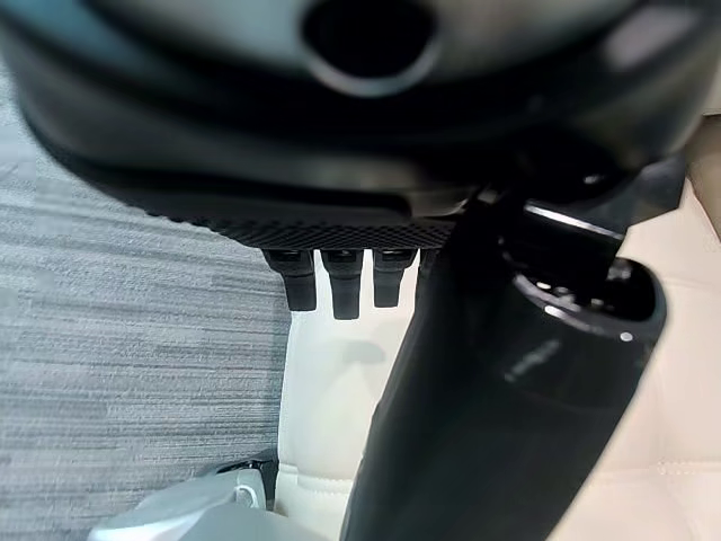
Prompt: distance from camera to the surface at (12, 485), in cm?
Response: About 51.1 centimetres.

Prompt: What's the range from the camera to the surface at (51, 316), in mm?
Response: About 587 millimetres.

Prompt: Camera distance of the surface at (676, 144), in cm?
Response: About 6.3 centimetres.

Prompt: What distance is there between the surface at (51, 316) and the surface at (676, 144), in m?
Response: About 0.817 metres.

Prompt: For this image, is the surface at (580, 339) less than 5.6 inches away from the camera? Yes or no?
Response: Yes.

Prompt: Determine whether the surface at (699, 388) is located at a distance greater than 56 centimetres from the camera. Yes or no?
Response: No.

